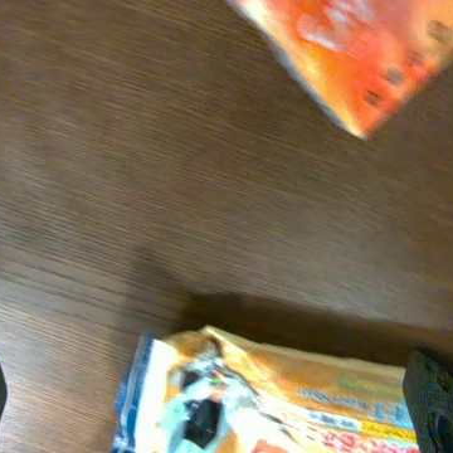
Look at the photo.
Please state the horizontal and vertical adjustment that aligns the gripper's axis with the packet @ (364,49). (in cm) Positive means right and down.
(4.7, -6.7)
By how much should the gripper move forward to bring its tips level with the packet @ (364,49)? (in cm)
6.0
